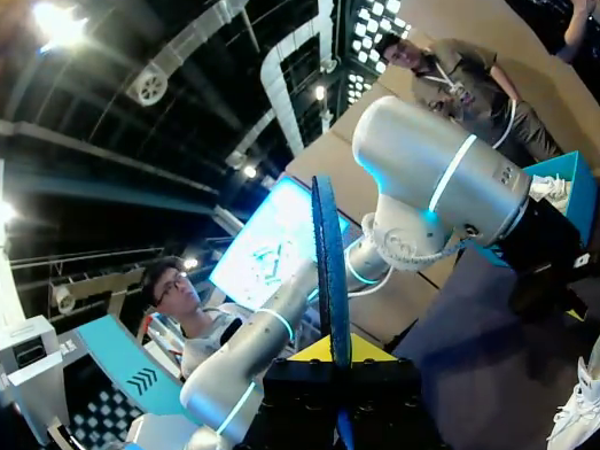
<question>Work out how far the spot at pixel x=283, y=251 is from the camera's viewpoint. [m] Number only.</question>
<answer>1.85</answer>
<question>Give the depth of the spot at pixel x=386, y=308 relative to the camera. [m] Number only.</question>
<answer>1.97</answer>
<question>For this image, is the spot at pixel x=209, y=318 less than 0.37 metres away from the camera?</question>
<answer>No</answer>
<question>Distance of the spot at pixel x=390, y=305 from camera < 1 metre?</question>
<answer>No</answer>
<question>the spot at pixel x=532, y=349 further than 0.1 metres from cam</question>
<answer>Yes</answer>
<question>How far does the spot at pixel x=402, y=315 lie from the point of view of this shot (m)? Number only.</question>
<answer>1.95</answer>
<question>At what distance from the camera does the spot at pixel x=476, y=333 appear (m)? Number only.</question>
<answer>0.49</answer>
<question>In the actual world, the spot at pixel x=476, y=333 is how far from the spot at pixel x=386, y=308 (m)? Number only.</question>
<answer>1.56</answer>
